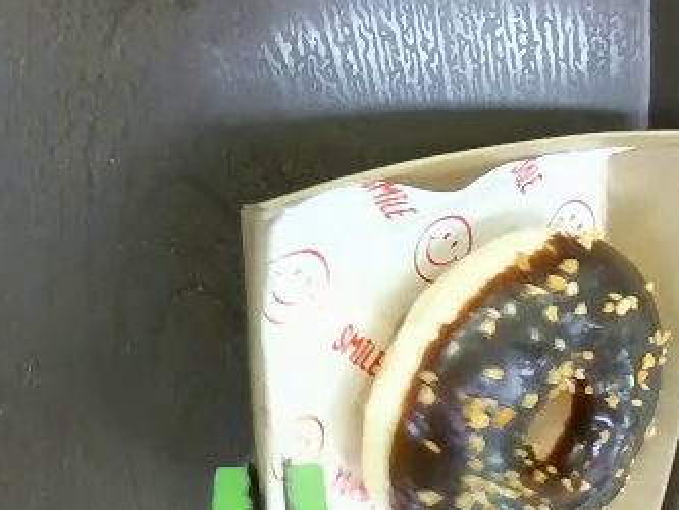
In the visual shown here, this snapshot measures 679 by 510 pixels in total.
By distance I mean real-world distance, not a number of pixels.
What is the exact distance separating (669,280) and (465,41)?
0.08 metres

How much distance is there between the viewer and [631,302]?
0.17 m

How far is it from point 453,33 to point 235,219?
0.08m

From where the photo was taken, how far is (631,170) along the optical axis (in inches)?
7.28

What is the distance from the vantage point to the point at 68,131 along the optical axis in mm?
186

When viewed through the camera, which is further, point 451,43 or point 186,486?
point 186,486

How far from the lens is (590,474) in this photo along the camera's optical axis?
0.18 metres

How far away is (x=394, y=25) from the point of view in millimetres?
186

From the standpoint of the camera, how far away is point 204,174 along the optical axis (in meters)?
0.19

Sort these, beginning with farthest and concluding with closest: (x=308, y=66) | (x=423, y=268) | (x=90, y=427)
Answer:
(x=90, y=427)
(x=308, y=66)
(x=423, y=268)

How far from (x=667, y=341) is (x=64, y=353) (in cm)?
17.3

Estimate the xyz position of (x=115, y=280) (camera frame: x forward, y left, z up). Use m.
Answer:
(0.201, 0.063, -0.007)

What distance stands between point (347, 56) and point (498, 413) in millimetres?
97

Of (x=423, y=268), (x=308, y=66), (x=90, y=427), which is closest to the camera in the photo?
(x=423, y=268)

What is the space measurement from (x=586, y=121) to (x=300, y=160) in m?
0.08

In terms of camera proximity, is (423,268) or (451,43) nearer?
(423,268)

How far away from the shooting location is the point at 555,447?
7.07 inches

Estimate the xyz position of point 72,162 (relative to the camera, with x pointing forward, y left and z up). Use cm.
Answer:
(18.9, 7.2, 2.6)

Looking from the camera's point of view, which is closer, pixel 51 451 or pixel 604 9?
pixel 604 9

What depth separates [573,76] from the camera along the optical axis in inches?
7.66

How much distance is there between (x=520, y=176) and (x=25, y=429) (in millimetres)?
166

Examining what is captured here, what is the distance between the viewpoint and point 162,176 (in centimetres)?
19.3

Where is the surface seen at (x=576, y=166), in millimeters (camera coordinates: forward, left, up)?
(180, -60, 23)
